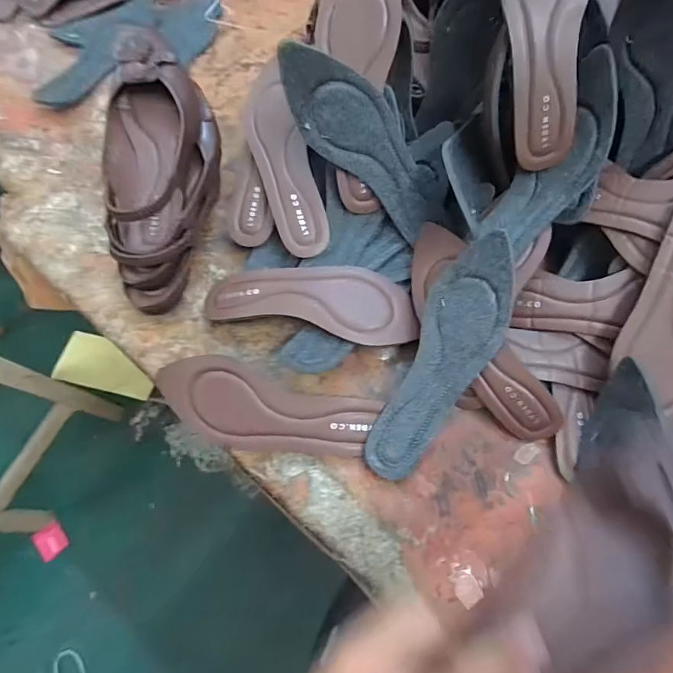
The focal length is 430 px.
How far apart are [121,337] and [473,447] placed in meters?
0.397

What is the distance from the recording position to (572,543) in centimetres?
27.2

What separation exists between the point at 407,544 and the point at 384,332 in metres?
0.203

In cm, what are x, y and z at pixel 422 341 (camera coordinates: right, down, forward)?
(8.8, 0.4, 42.3)

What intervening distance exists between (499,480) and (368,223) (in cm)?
30.3

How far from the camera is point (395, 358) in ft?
1.546

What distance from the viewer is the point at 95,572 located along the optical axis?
1101 millimetres

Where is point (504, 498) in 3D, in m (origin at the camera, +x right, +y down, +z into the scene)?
(0.162, 0.154, 0.409)

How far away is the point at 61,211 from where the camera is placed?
0.563 metres

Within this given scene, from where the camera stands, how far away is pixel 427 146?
467mm

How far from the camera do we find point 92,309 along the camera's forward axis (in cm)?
50.6

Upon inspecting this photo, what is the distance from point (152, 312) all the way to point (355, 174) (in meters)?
0.270

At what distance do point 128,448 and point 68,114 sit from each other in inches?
33.08

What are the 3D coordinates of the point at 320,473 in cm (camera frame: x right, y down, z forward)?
(-1.3, 13.1, 42.9)

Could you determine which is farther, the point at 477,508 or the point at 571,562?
the point at 477,508

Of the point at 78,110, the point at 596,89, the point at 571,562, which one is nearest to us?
the point at 571,562

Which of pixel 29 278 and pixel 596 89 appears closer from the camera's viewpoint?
pixel 596 89

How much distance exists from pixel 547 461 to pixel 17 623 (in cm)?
129.0

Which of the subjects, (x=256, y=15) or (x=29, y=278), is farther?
(x=256, y=15)

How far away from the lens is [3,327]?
4.509ft

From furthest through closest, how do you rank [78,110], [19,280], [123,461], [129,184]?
1. [123,461]
2. [78,110]
3. [19,280]
4. [129,184]

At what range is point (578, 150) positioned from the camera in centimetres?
39.1

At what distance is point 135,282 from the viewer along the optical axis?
47.9 centimetres
